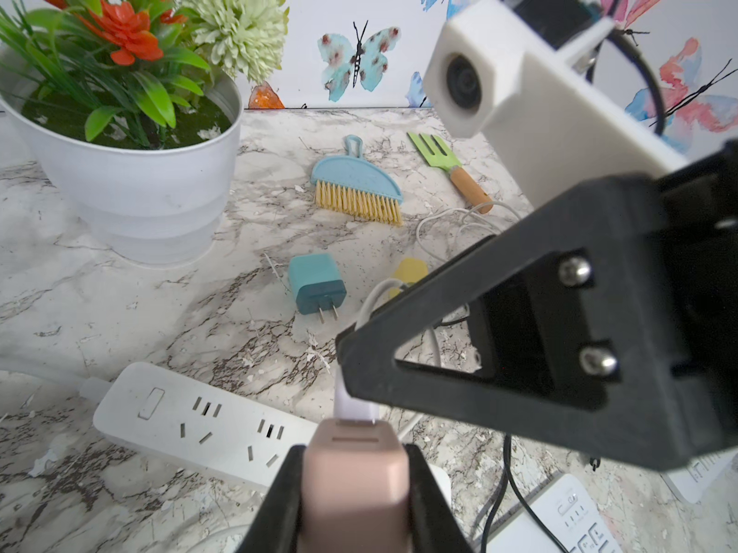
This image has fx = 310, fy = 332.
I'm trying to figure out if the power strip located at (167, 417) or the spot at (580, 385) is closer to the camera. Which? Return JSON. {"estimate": "spot at (580, 385)"}
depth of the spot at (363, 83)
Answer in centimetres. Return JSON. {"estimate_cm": 53.2}
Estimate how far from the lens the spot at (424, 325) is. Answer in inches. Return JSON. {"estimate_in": 3.2}
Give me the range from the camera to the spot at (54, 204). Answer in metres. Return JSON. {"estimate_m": 0.241}
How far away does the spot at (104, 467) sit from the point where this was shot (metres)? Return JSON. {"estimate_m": 0.169}
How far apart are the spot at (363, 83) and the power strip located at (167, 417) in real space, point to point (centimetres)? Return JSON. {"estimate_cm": 53.6}
